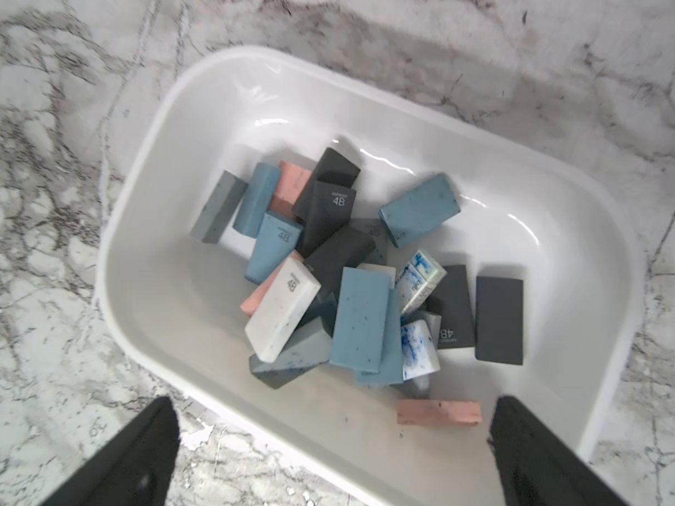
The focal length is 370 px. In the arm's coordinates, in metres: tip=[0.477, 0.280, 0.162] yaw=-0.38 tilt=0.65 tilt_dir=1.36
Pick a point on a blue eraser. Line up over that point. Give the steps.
Blue eraser: pixel (419, 212)
Where the gripper would land: (363, 354)
Offset right in the image ≈ 0.032 m
Offset up in the image ≈ 0.074 m
Image right, in the arm's axes = (cos(yaw), sin(yaw)) = (cos(-0.38), sin(-0.38)) = (0.929, -0.371)
Image up, in the arm's axes = (-sin(yaw), cos(yaw)) = (0.371, 0.929)
Move = offset right × image right + offset up × image up = 0.032 × (0.929, -0.371) + 0.074 × (0.371, 0.929) = (0.057, 0.057) m
Target = tip + move = (0.477, 0.280) + (0.057, 0.057) = (0.534, 0.337) m
Distance to move = √(0.057² + 0.057²) = 0.081 m
Lined up to begin with (within 0.02 m)? 0.081 ≥ 0.02, so no
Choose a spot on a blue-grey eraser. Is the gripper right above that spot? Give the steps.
Blue-grey eraser: pixel (231, 186)
Where the gripper would land: (363, 354)
Offset right in the image ≈ -0.085 m
Offset up in the image ≈ 0.089 m
Image right, in the arm's axes = (cos(yaw), sin(yaw)) = (cos(-0.38), sin(-0.38)) = (0.929, -0.371)
Image up, in the arm's axes = (-sin(yaw), cos(yaw)) = (0.371, 0.929)
Move = offset right × image right + offset up × image up = -0.085 × (0.929, -0.371) + 0.089 × (0.371, 0.929) = (-0.046, 0.114) m
Target = tip + move = (0.477, 0.280) + (-0.046, 0.114) = (0.431, 0.394) m
Distance to move = √((-0.046)² + 0.114²) = 0.123 m
Lined up (within 0.02 m)? 0.123 ≥ 0.02, so no
